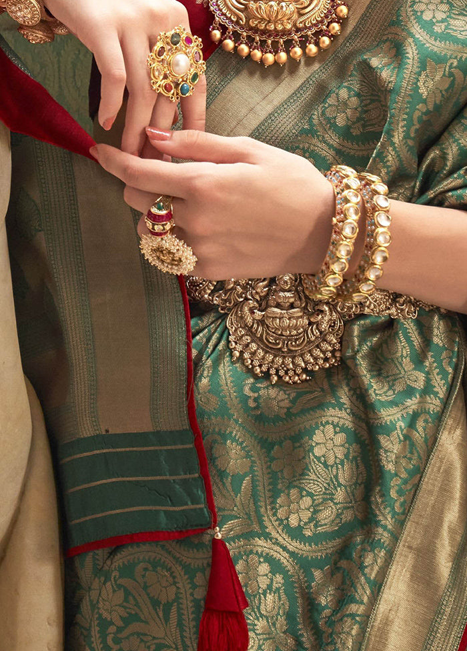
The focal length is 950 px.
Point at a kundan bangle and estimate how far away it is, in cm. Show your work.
Location: (338, 235)
Endpoints: (323, 299), (351, 169)
Size in pixels = √((351 - 323)² + (299 - 169)²) = 133 px
Physical size ≈ 6.8 cm
Distance = focal length × physical size / size in pixels = 950 × 6.8 / 133 = 48.6 cm
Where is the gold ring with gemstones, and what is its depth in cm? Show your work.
Location: (176, 63)
Endpoints: (171, 101), (181, 25)
Size in pixels = √((181 - 171)² + (101 - 25)²) = 77 px
Physical size ≈ 3.7 cm
Distance = focal length × physical size / size in pixels = 950 × 3.7 / 77 = 45.6 cm
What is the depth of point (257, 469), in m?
0.53
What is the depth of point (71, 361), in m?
0.53
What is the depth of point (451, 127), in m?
0.53
